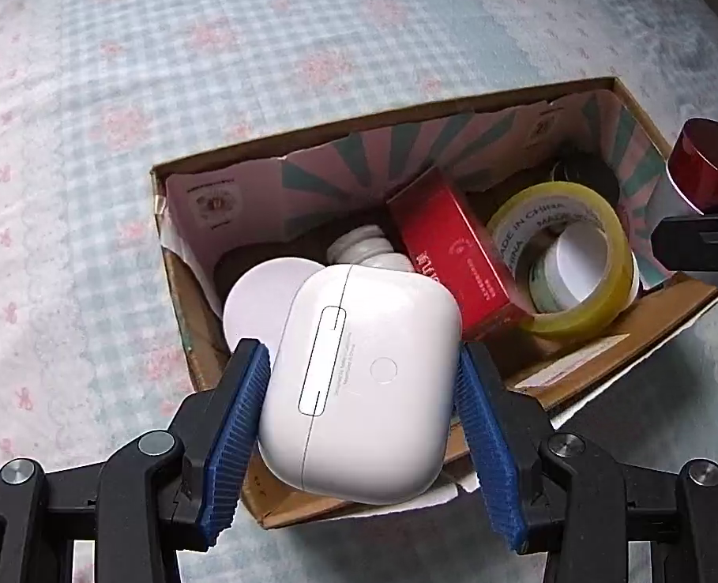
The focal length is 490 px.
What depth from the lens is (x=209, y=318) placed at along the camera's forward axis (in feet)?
0.731

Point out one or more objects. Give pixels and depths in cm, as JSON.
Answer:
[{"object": "yellow tape roll", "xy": [568, 261], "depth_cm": 28.0}, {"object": "red carton", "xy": [449, 253], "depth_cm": 26.3}, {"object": "white earbud case", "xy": [358, 387], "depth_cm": 10.4}]

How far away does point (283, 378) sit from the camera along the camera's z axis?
107 millimetres

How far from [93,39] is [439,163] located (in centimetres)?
37.0

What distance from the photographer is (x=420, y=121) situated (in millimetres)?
254

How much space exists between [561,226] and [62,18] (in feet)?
1.717

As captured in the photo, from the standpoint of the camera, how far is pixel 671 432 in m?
0.286

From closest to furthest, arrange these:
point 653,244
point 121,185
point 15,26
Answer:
1. point 653,244
2. point 121,185
3. point 15,26

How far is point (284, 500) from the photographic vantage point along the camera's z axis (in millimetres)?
172

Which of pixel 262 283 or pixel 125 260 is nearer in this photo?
pixel 262 283

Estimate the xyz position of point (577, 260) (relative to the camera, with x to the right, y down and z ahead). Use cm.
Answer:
(13.4, -1.7, 27.8)

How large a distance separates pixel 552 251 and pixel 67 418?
0.323 m

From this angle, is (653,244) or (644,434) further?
(644,434)

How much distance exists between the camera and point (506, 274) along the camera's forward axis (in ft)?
0.865

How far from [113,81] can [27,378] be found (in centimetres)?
26.5

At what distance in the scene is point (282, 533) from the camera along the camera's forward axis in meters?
0.246

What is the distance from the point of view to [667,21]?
1.598 ft

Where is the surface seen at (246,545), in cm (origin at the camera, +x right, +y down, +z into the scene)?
(-6.2, 14.4, 24.2)
